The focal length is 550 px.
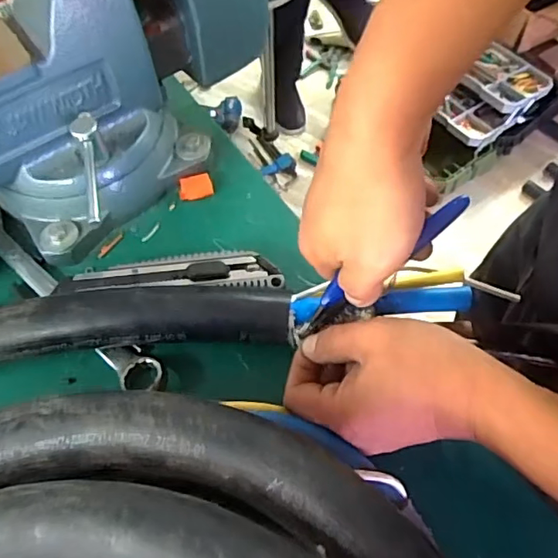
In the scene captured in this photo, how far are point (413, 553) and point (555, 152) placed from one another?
64.92 inches

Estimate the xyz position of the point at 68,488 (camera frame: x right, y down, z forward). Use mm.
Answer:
(-98, 97, 257)

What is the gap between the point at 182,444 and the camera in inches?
10.40

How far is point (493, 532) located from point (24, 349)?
0.313m

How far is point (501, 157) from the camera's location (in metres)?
1.573

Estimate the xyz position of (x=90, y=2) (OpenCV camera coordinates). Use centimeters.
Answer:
(-12.5, -18.3, 36.7)

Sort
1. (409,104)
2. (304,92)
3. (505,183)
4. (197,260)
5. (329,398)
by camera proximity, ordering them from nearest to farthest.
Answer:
1. (409,104)
2. (329,398)
3. (197,260)
4. (505,183)
5. (304,92)

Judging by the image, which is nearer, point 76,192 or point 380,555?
point 380,555

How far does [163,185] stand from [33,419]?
9.30 inches

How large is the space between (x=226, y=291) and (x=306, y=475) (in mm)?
160

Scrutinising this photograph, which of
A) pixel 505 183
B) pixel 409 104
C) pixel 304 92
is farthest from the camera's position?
pixel 304 92

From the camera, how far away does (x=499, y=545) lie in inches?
12.63

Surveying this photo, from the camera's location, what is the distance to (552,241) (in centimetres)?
36.2

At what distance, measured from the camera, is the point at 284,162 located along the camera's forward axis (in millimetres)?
1611

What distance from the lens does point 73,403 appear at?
28.8 centimetres

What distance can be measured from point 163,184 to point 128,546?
1.000ft

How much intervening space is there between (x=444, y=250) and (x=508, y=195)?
25.2 centimetres

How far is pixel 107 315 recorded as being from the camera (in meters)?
0.365

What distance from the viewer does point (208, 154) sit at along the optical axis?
46.8 cm

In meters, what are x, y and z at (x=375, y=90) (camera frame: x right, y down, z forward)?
(0.043, -0.083, 0.242)

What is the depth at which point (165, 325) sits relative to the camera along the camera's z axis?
36.7cm

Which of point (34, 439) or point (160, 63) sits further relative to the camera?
point (160, 63)
